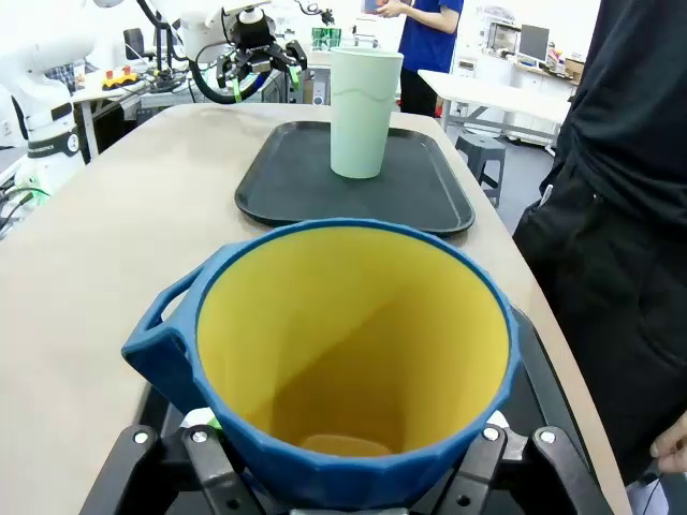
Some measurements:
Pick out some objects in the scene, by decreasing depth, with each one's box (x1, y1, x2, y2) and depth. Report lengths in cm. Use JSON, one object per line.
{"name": "cardboard box", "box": [566, 58, 585, 83], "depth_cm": 301.5}
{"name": "computer monitor", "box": [518, 25, 550, 62], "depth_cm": 296.7}
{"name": "gray stool", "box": [455, 132, 506, 207], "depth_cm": 215.7}
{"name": "white table", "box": [71, 71, 148, 160], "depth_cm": 150.8}
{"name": "white table", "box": [419, 70, 570, 139], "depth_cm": 119.6}
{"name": "black tray", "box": [235, 121, 474, 237], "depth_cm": 47.9}
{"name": "light green cup", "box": [331, 47, 404, 179], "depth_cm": 40.9}
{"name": "white table", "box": [0, 103, 631, 515], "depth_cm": 30.8}
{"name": "black tray", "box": [135, 309, 595, 515], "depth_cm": 23.7}

